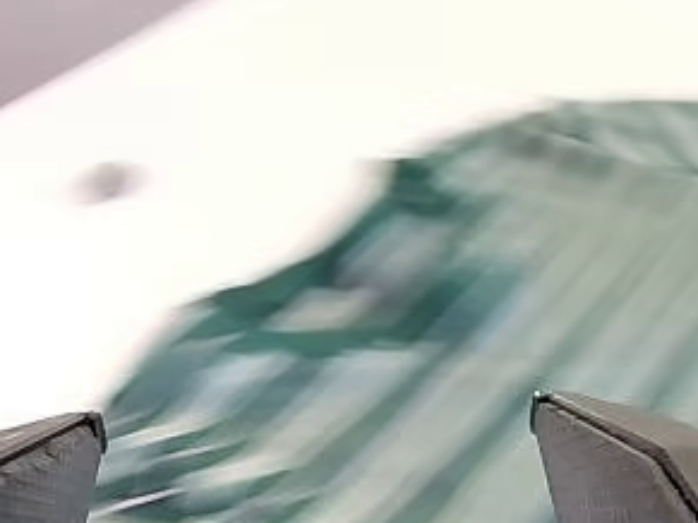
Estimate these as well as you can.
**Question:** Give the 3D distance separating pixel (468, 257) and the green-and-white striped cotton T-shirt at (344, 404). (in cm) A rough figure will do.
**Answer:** 11 cm

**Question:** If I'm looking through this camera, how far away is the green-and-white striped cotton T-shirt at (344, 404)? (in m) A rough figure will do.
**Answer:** 0.28 m

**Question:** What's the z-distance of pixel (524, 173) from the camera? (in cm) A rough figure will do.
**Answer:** 40 cm

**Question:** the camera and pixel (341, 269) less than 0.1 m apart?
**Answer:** nope

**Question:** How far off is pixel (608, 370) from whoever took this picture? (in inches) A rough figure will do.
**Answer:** 12 in

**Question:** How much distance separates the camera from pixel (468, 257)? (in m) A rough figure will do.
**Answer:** 0.35 m

